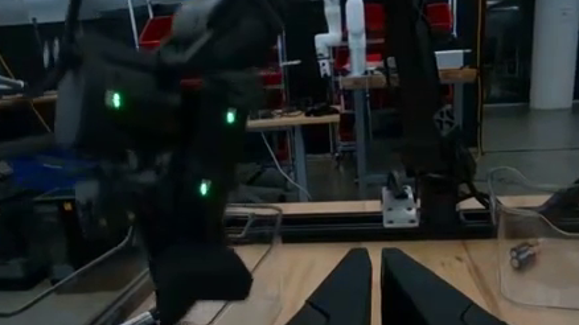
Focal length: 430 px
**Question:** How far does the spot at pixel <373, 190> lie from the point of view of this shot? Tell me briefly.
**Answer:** Roughly 3.02m.

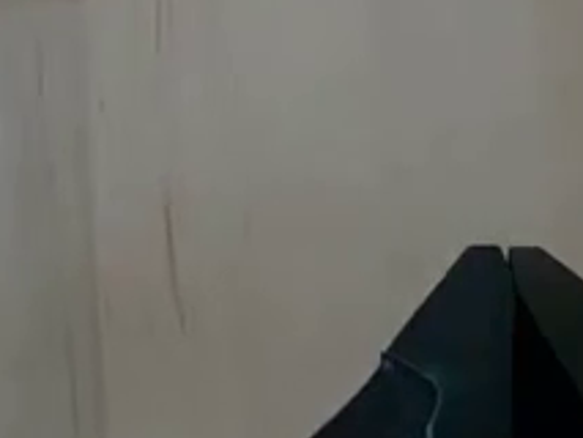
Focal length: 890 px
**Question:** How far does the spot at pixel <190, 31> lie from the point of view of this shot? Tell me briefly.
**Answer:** Roughly 0.18m.

